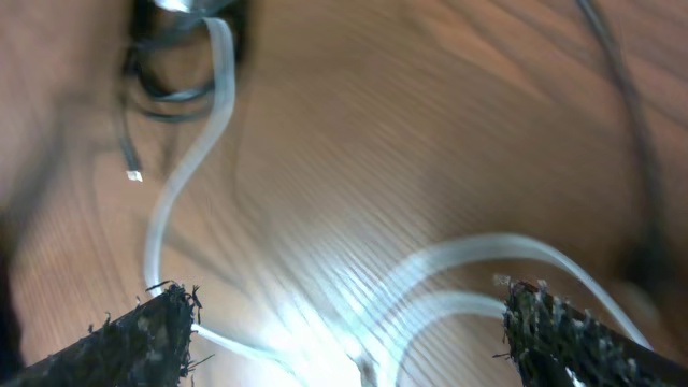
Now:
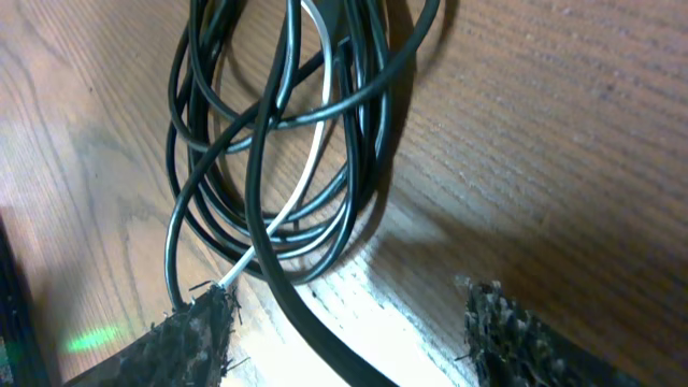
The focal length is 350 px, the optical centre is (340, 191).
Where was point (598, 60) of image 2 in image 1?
[363, 62]
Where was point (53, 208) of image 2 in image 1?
[20, 150]
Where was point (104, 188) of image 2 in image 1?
[77, 133]
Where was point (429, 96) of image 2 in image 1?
[296, 75]
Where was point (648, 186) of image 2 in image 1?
[373, 116]
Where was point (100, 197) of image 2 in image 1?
[71, 139]
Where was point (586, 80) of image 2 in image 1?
[358, 70]
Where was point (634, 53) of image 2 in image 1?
[375, 60]
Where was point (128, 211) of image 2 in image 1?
[96, 147]
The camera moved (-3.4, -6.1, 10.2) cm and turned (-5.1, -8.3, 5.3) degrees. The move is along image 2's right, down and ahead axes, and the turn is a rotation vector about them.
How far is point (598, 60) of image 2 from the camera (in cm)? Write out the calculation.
In image 1: (363, 62)
Lens distortion: small
Without the rotation = (363, 62) rotated by (5.1, 8.3, -5.3) degrees = (402, 18)
Shift in x = 402 - 598 = -196 px
Pixels from centre = 402 - 340 = 62 px
Depth = (focal length * move right - pixels from centre * move ahead) / shift = (350 * (-3.4) - 62 * 10.2) / (-196) = (-1190 - 632.4) / (-196) = -1822.4 / (-196) = 9.3 cm
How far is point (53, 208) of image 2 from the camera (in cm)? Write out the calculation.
In image 1: (20, 150)
Lens distortion: small
Without the rotation = (20, 150) rotated by (5.1, 8.3, -5.3) degrees = (97, 149)
Shift in y = 149 - 208 = -59 px
Pixels from centre = 149 - 191 = -42 px
Depth = (focal length * move down - pixels from centre * move ahead) / shift = (350 * (-6.1) - (-42) * 10.2) / (-59) = (-2135 - (-428.4)) / (-59) = -1706.6 / (-59) = 28.9 cm
